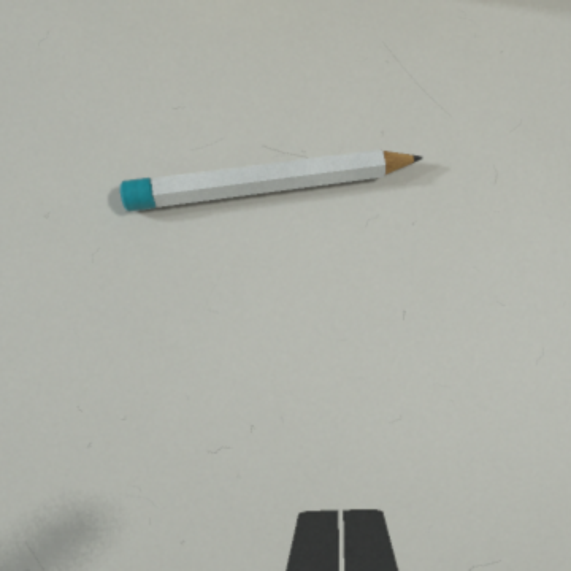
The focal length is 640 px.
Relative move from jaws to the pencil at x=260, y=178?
Left 1.0 inches; up 1.9 inches; forward 5.1 inches.
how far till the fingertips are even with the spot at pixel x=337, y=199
5.5 inches.
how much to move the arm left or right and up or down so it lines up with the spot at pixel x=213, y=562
Left 1.6 inches; down 2.8 inches.
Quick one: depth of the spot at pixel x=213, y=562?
8.1 inches.
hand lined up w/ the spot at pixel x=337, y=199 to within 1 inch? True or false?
False.
